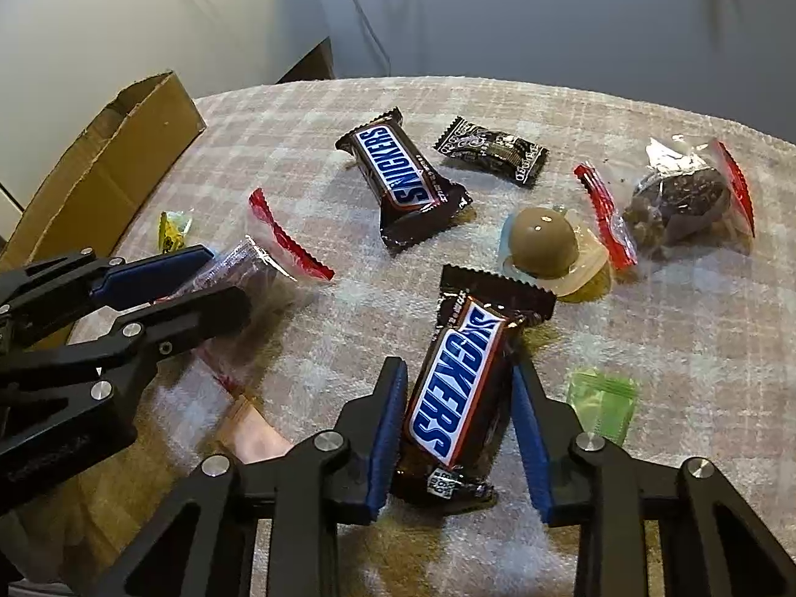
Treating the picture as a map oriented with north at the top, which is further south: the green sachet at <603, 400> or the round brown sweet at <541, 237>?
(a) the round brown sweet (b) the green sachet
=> (b)
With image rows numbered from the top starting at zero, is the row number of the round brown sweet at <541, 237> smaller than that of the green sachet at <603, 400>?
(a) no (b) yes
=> (b)
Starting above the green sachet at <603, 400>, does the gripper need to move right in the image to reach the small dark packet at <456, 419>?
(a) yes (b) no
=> (b)
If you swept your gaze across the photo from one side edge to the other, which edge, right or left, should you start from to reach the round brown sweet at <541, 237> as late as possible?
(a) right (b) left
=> (b)
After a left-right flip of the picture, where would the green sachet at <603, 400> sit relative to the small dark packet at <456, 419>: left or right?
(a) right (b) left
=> (b)
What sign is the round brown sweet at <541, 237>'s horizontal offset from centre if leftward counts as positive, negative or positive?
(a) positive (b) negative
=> (b)
